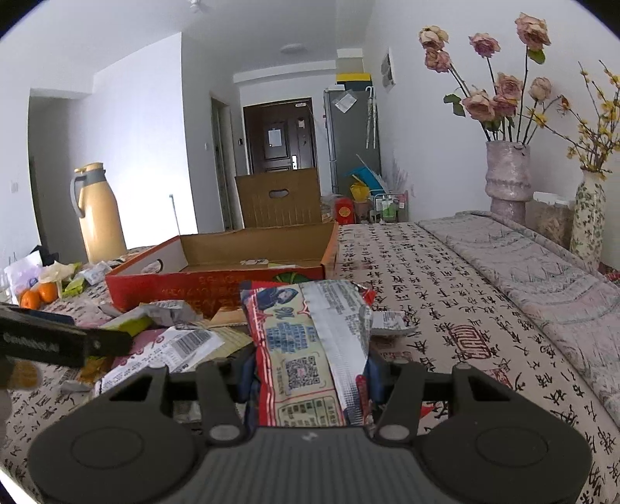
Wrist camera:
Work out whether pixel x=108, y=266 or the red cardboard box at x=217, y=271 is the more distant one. pixel x=108, y=266
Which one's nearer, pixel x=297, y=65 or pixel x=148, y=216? pixel x=148, y=216
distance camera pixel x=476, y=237 0.57m
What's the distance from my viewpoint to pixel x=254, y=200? 1.29m
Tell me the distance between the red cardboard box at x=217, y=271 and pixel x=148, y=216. 3.08m
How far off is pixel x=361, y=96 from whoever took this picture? 2.66m
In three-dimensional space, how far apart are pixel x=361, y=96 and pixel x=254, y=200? 2.28m
